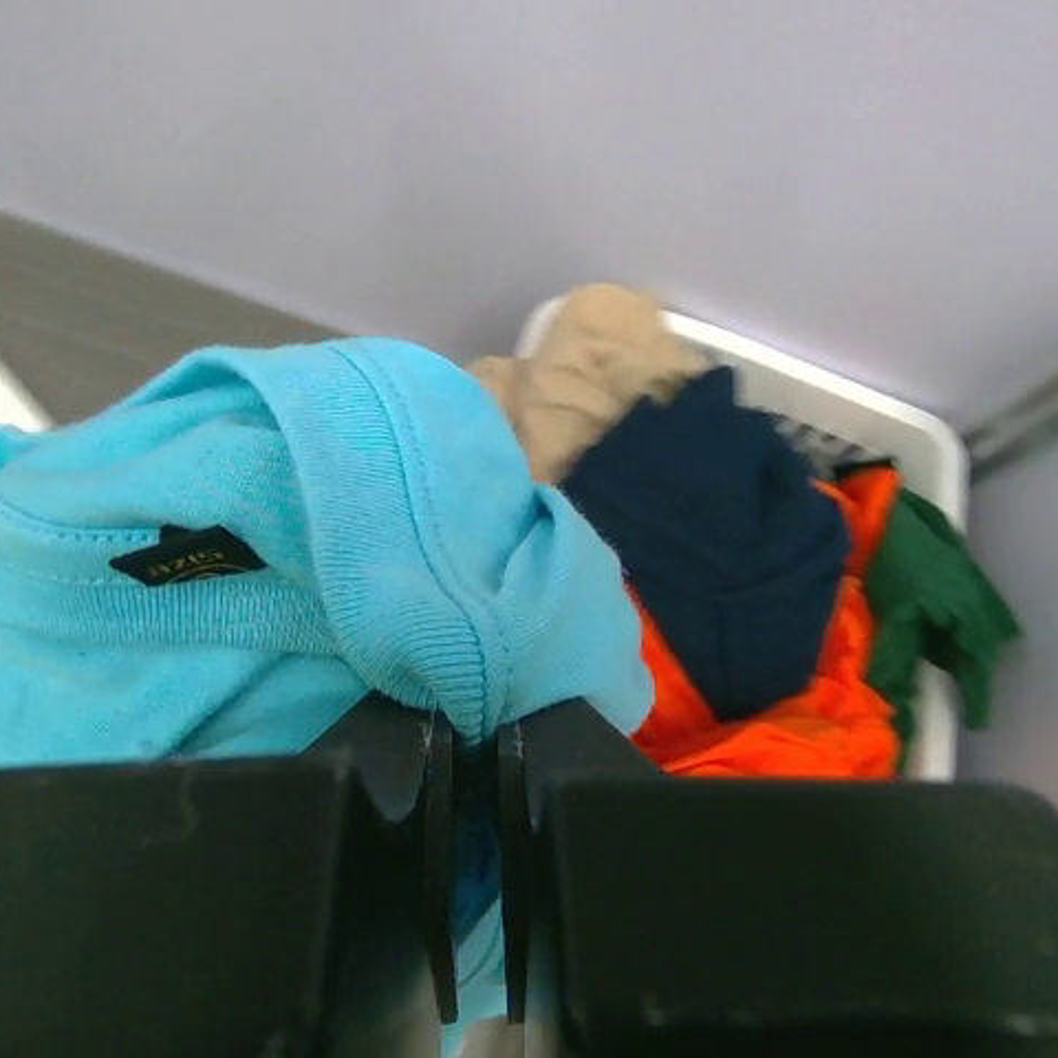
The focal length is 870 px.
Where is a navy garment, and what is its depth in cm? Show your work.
Location: (715, 519)
Edge pixels: (637, 404), (814, 667)
Span in the image = √((814 − 637)² + (667 − 404)²) = 317 px
Real span ≈ 16.2 cm
Distance = focal length × real span / span in the image = 870 × 16.2 / 317 = 44.5 cm
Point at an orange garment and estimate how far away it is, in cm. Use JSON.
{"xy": [829, 732], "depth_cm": 42.2}
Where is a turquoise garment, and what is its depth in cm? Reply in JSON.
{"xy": [433, 578], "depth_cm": 10.1}
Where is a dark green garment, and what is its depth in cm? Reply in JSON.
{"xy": [935, 607], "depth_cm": 47.9}
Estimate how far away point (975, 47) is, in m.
0.376
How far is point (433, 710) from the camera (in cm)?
9.7
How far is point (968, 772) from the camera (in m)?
0.536
